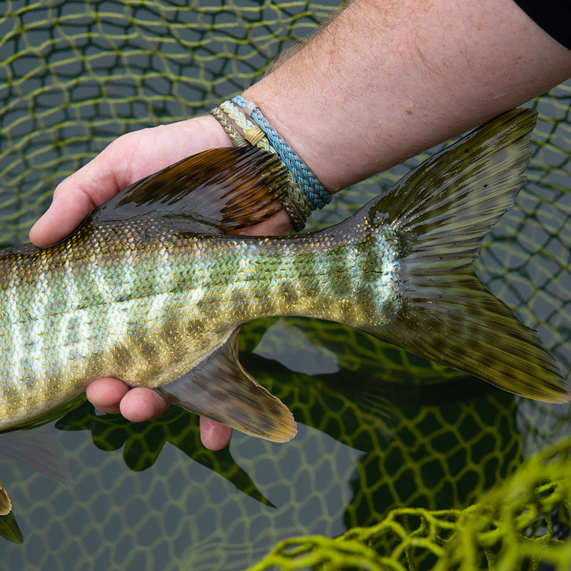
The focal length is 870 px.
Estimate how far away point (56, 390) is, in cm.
38.8
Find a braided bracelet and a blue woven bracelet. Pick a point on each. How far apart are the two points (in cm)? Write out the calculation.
Braided bracelet: at (259, 139), depth: about 42.2 cm
Blue woven bracelet: at (287, 156), depth: about 42.2 cm
Gap in the image plane: about 1.6 cm
Depth gap = 42.2 - 42.2 = 0.0 cm
Straight-line distance = sqrt(gap in the image plane^2 + depth gap^2) = sqrt(1.6^2 + 0.0^2) = 1.6 cm
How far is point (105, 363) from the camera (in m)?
0.382
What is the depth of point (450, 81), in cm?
37.2
